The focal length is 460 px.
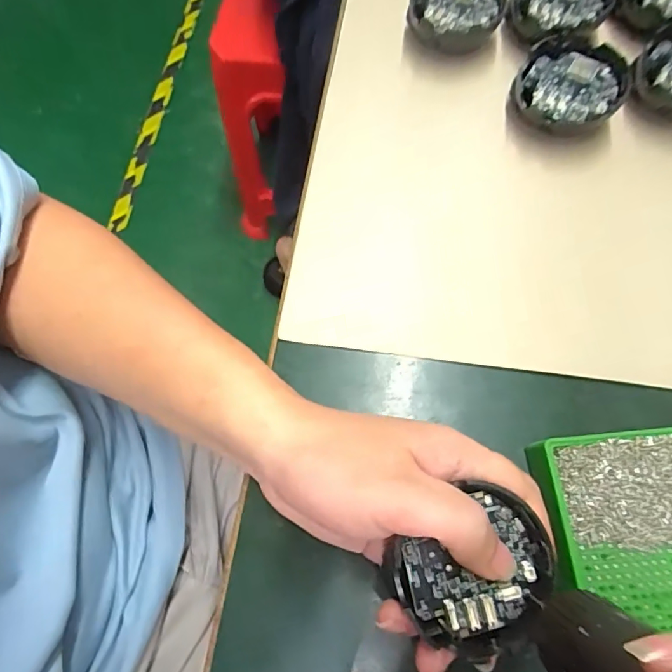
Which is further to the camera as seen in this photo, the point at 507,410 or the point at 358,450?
the point at 507,410

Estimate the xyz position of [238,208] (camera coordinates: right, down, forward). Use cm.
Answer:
(-25.8, -33.8, 122.4)

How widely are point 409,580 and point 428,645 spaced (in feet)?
0.09

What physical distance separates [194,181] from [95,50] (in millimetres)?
676

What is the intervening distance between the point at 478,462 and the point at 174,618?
0.28 m

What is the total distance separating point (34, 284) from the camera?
25.8 centimetres

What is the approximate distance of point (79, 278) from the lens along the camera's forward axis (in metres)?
0.26

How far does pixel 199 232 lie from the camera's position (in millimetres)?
1275

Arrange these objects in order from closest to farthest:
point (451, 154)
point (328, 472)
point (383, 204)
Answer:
point (328, 472), point (451, 154), point (383, 204)

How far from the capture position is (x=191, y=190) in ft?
4.16

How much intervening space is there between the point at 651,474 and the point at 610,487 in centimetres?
2.1

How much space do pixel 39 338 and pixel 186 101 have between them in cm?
135.7

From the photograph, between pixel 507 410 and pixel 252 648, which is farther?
pixel 507 410

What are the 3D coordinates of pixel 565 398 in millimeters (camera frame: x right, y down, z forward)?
(137, 37, 275)

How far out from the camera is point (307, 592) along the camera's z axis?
0.25m

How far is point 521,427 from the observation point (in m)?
0.27

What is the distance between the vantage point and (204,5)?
1.52m

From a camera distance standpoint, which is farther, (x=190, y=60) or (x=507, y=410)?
(x=190, y=60)

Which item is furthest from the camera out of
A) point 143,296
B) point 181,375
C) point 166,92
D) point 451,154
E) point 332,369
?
point 166,92

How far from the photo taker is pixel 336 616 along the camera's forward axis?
0.806ft

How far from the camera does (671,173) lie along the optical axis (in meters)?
0.32

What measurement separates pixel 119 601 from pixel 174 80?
1.53 m

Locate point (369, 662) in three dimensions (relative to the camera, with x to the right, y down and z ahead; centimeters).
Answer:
(1.7, 16.7, 23.6)
